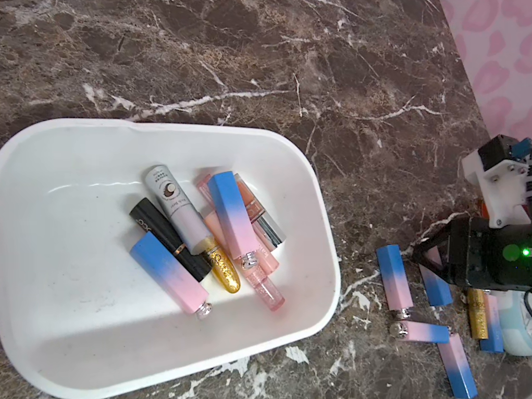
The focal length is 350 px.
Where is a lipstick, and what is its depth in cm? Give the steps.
Pixel: (151, 255)
Opposite edges: (138, 241), (208, 315)
Size in the image = sqrt((208 - 138)**2 + (315 - 241)**2) = 102 px
True size ~ 7.9 cm
Depth = focal length * true size / size in the image = 350 * 7.9 / 102 = 27.1 cm
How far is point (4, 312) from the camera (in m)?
0.186
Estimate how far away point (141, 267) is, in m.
0.289
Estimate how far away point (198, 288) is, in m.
0.287
